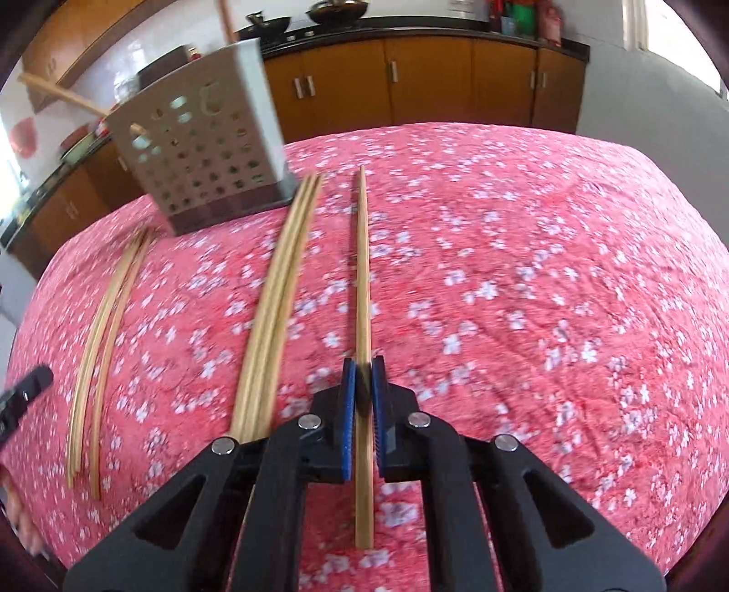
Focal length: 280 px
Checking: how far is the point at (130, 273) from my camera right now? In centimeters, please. Maybe 20.5 cm.
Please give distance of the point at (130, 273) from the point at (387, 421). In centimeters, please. About 27.4 cm.
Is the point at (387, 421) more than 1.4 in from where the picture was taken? Yes.
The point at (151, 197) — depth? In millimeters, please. Approximately 190 mm.
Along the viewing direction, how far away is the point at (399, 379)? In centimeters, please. Estimated at 12.6 cm.
